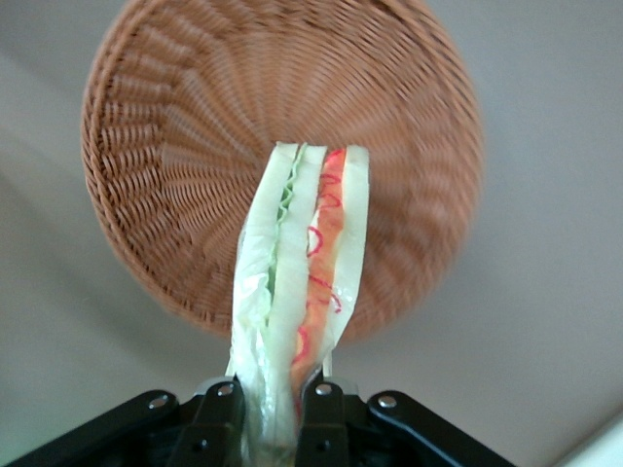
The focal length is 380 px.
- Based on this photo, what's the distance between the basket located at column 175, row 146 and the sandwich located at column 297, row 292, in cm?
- ~24.0 cm
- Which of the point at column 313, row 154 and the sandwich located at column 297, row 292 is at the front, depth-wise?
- The sandwich located at column 297, row 292
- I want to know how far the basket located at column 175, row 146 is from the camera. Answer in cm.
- ~32.0 cm
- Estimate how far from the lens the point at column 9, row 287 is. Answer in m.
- ~0.405 m
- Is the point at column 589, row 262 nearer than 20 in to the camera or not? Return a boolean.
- True
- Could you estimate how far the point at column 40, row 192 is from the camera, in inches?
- ~14.4 in
